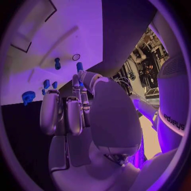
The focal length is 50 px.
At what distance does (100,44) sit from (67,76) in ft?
0.483

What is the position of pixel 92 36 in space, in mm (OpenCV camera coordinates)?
(-4, -108, 95)

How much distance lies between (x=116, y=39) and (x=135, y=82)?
2556mm

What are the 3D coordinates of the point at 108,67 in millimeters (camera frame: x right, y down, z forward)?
(97, -146, 326)

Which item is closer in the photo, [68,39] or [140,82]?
[68,39]

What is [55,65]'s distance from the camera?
0.310ft

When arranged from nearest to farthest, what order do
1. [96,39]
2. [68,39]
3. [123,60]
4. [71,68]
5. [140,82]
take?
[68,39] < [96,39] < [71,68] < [123,60] < [140,82]

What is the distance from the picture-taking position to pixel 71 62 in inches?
5.40

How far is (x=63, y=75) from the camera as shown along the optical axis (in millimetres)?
170

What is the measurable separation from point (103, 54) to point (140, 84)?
2.746 metres

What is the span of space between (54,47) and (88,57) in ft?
0.341

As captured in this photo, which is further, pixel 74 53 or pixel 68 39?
pixel 74 53

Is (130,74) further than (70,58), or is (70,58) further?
(130,74)

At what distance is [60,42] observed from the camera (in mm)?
71

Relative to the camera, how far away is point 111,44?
0.457ft

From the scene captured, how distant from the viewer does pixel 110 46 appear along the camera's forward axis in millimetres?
150

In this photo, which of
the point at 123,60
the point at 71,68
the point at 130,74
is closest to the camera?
the point at 71,68

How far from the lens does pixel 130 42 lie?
14.7 cm

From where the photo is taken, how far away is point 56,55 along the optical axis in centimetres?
8.8

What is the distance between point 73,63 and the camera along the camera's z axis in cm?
14.4

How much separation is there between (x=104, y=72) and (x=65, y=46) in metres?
0.323

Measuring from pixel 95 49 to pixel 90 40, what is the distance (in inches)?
1.37

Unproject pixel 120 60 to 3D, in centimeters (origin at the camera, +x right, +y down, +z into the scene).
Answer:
(16.4, -17.4, 28.4)
